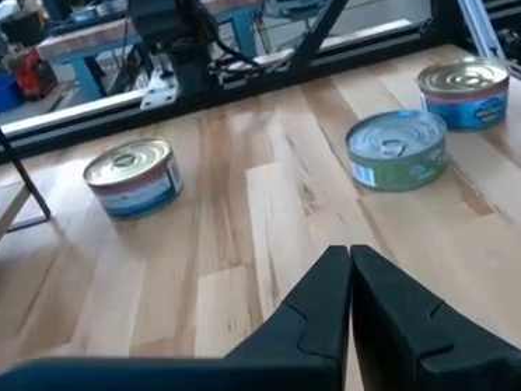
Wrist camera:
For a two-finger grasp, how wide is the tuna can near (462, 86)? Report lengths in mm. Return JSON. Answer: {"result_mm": 76}
